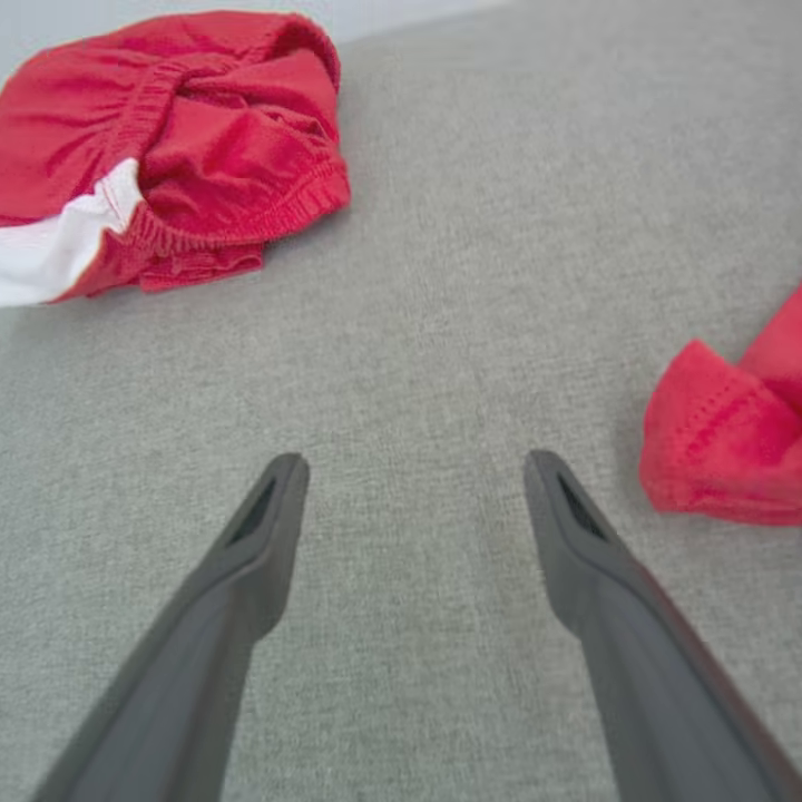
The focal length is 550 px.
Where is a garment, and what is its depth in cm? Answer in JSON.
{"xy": [158, 159], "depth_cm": 20.3}
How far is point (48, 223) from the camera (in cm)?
20.8
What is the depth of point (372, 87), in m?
0.278
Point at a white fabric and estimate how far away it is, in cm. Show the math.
Pixel: (19, 263)
Endpoints: (35, 222), (68, 289)
Apparent size = √((68 − 35)² + (289 − 222)²) = 75 px
Actual size ≈ 2.9 cm
Distance from the camera = focal length × actual size / apparent size = 550 × 2.9 / 75 = 21.3 cm
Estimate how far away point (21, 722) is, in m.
0.153
